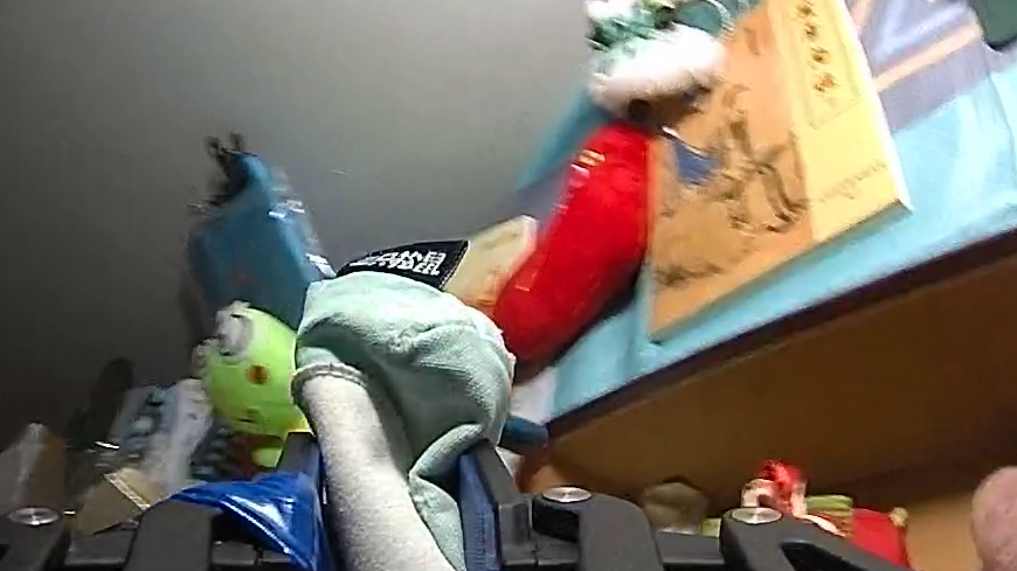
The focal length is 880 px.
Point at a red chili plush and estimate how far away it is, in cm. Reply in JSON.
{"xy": [592, 245], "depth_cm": 56.8}
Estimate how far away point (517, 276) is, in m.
0.604
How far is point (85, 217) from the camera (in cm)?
104.3
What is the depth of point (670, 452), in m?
0.360
